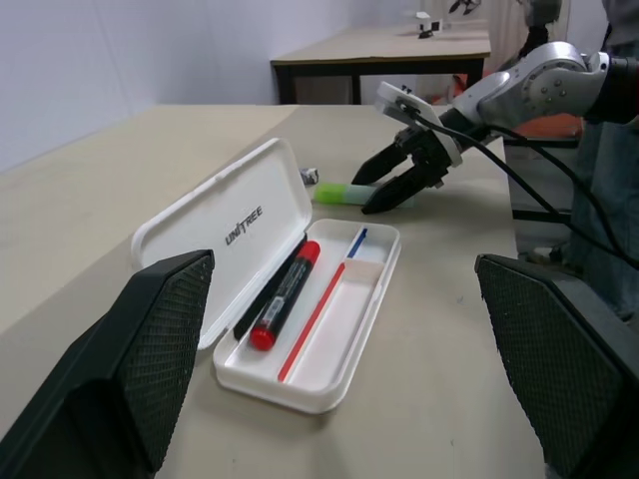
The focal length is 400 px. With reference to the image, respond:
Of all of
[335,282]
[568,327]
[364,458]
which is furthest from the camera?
[335,282]

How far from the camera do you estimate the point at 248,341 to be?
26.9cm

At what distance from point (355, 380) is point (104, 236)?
1.060ft

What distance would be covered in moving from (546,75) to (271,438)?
14.17 inches

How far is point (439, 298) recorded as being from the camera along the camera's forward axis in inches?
11.38

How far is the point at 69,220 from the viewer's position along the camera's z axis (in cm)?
45.4

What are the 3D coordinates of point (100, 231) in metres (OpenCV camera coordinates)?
(-0.240, -0.011, 0.425)

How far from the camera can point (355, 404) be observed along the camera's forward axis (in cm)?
22.2

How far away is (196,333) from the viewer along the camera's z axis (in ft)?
0.298

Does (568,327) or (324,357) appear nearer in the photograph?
(568,327)

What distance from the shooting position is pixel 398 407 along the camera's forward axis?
21.7cm

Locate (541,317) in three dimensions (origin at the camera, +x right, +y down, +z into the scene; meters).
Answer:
(0.043, 0.015, 0.075)

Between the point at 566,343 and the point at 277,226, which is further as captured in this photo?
the point at 277,226

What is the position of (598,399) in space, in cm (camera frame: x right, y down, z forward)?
(4.4, 2.5, 6.1)

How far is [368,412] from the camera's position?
217 millimetres

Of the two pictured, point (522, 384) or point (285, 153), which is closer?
point (522, 384)

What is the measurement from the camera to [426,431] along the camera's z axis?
204mm

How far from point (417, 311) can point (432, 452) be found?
10.3 cm

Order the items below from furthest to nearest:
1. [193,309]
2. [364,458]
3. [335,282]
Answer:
[335,282] → [364,458] → [193,309]

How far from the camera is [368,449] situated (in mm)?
199

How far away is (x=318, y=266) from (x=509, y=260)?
24.9 centimetres

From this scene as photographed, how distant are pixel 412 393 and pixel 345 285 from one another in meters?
0.106
